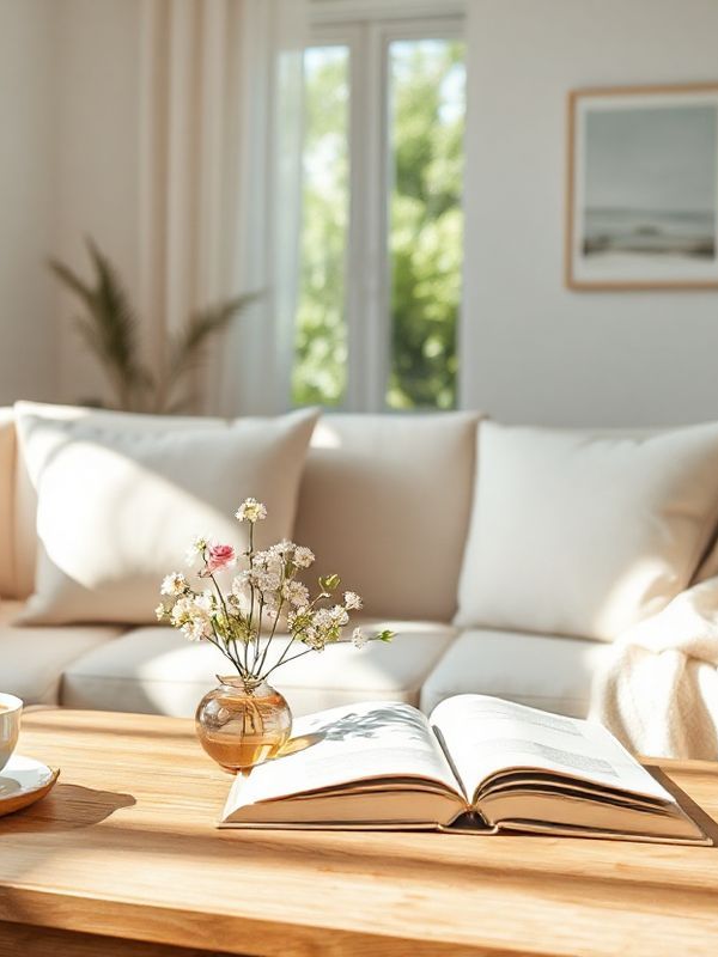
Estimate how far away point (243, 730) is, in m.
1.48
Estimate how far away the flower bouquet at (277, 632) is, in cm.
149.6
